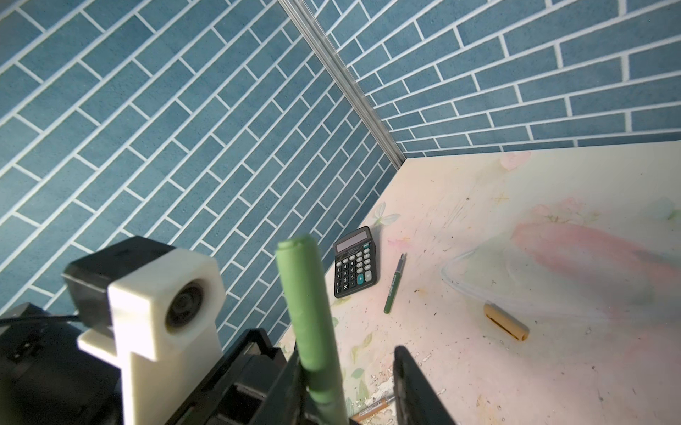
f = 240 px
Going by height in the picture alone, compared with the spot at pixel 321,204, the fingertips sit lower.
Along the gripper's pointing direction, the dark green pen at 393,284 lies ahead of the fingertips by 31 centimeters.
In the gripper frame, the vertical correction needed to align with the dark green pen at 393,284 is 23 centimeters down.
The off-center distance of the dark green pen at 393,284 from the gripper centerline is 10 centimeters to the right.
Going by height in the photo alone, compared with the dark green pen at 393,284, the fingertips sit lower.
